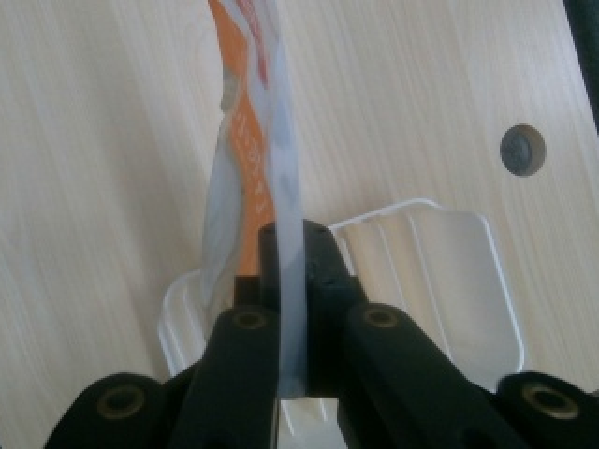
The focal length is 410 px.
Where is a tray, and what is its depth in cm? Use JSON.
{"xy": [459, 272], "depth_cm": 31.2}
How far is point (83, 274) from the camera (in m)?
0.326
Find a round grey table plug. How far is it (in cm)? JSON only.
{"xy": [523, 148], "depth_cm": 38.0}
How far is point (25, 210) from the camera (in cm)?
31.9
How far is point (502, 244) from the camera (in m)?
0.379
